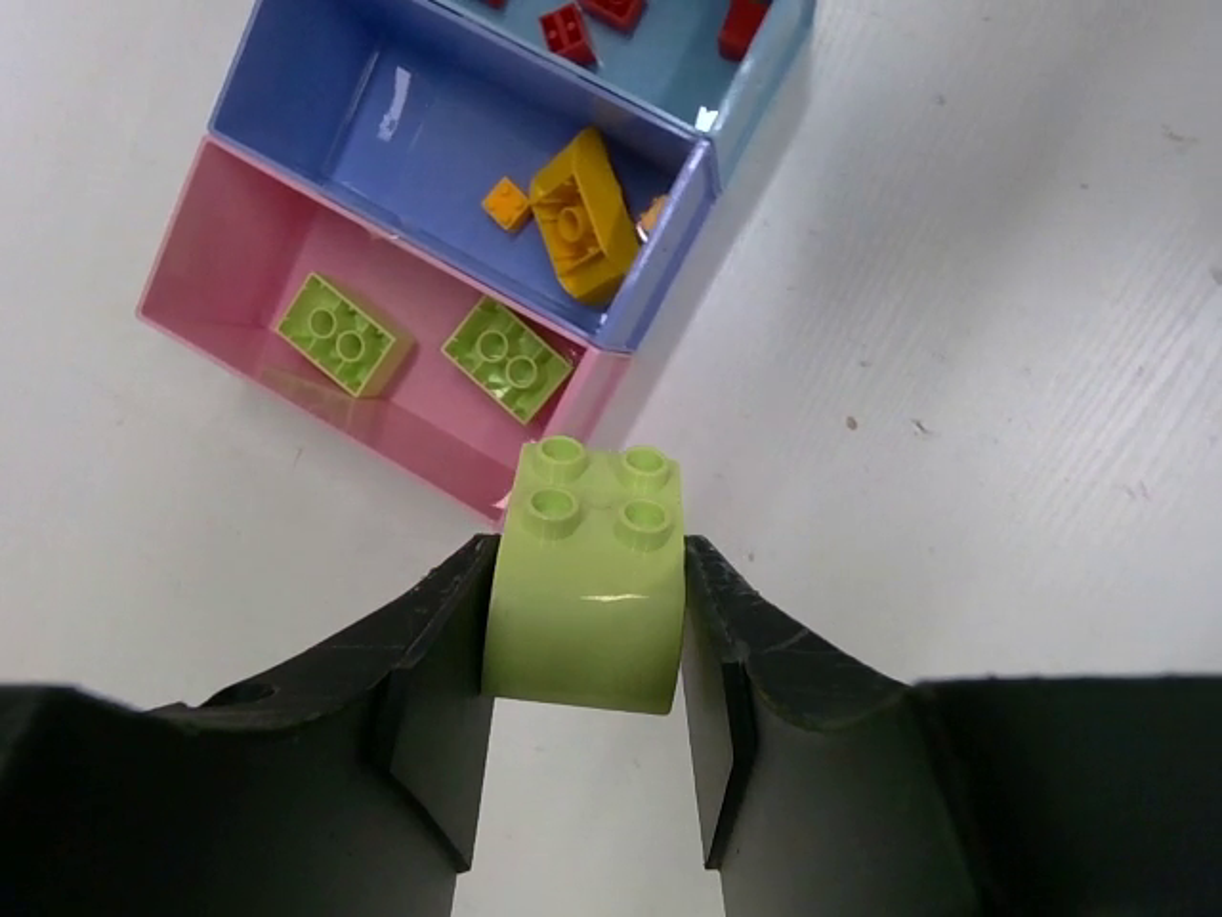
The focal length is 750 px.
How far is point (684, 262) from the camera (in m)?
0.312
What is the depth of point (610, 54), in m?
0.303
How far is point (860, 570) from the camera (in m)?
0.315
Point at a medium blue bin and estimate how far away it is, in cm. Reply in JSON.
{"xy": [401, 106], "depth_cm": 32.0}
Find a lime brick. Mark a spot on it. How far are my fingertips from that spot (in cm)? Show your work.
Where the fingertips would meet: at (587, 551), depth ≈ 14.9 cm
Lime brick: at (587, 583), depth ≈ 11.9 cm
Ahead = object depth - fingertip depth = 11.9 - 14.9 = -3.0 cm
Right of the fingertips ≈ 0.1 cm
Down from the fingertips ≈ 0.2 cm
Distance = sqrt(ahead^2 + right^2 + down^2) = sqrt((-3.0)^2 + 0.1^2 + 0.2^2) = 3.0 cm
